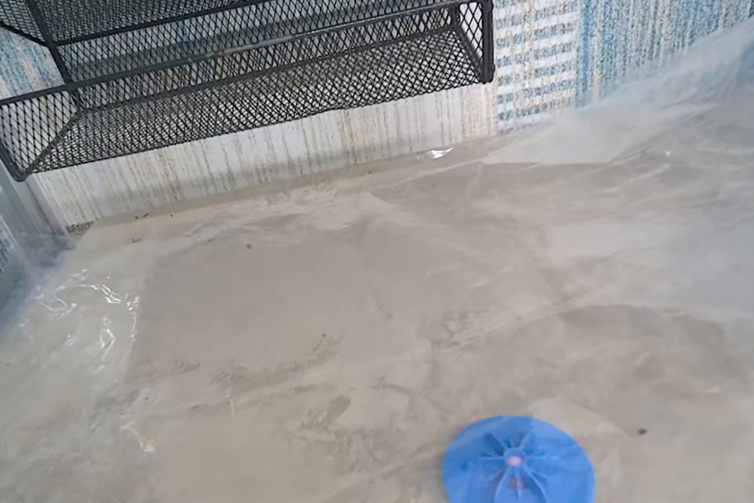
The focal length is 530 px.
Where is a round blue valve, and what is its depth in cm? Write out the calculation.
Location: (518, 478)
Edges: (443, 478), (594, 478)
Size in the image = 594 - 443 = 151 px
Real size ≈ 5.1 cm
Distance from the camera = focal length * real size / size in the image = 530 * 5.1 / 151 = 17.9 cm
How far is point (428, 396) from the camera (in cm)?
23.9
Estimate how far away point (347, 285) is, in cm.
32.0
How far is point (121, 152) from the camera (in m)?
0.353
